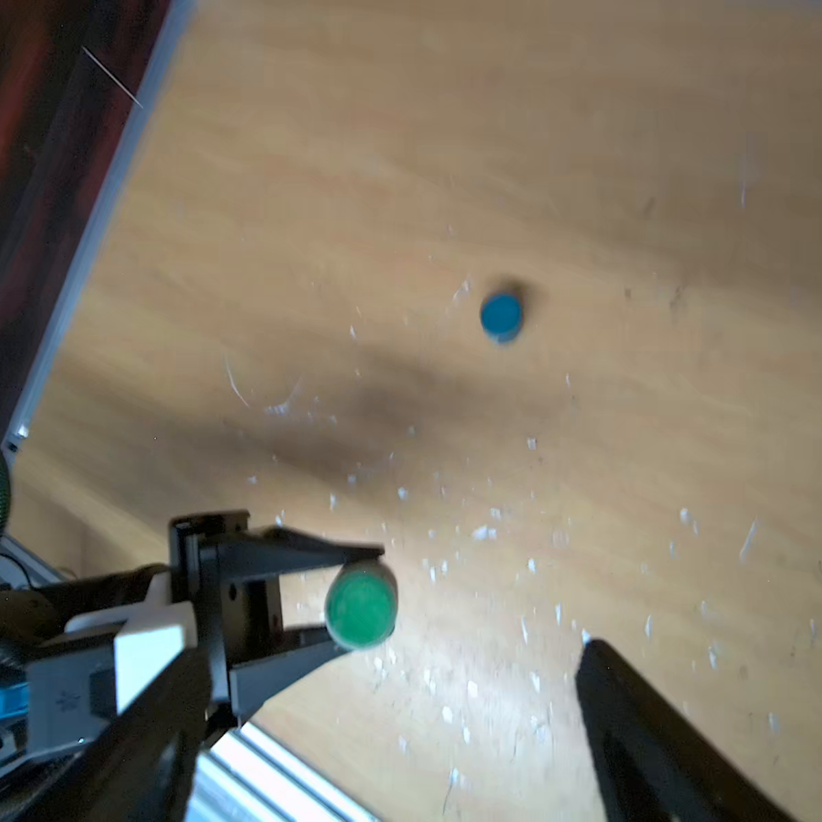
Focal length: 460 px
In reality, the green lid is 32 mm wide.
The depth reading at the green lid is 205 mm.
